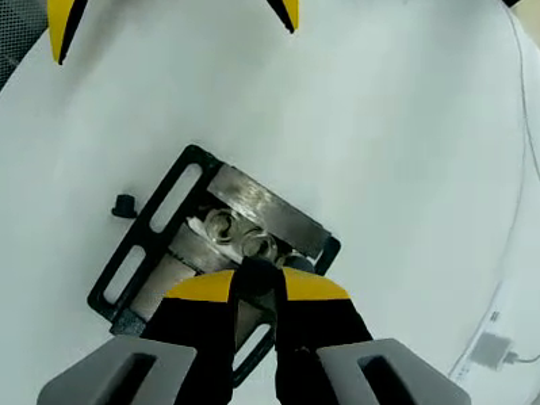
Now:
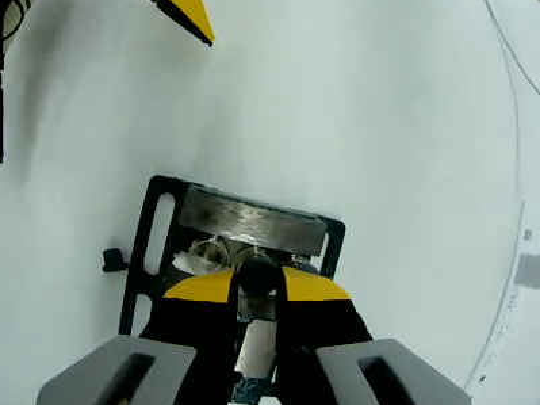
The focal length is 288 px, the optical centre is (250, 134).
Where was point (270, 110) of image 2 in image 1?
[309, 123]
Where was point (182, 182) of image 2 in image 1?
[214, 158]
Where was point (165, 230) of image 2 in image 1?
[182, 197]
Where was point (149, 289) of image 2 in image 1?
[147, 242]
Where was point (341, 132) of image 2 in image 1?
[363, 163]
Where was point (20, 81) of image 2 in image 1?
[91, 18]
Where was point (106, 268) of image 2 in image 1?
[114, 212]
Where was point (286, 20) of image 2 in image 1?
[346, 52]
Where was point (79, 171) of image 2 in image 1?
[121, 116]
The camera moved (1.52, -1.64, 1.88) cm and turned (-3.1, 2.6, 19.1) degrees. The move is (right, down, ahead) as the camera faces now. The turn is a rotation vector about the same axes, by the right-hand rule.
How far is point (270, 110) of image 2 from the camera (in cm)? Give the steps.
Same point in image 1: (309, 123)
Lens distortion: small
Corrected for the turn = (309, 123) rotated by (3.1, -2.6, -19.1) degrees = (287, 91)
Shift in y = 91 - 110 = -19 px
Pixels from centre = 91 - 134 = -43 px
Depth = (focal length · move down - pixels from centre · move ahead) / shift = (288 · (-1.64) - (-43) · 1.88) / (-19) = (-472.32 - (-80.84)) / (-19) = -391.48 / (-19) = 20.6 cm
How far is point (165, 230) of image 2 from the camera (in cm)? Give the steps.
Same point in image 1: (182, 197)
Lens distortion: too large to triangulate
Estimated depth ≈ 17.6 cm
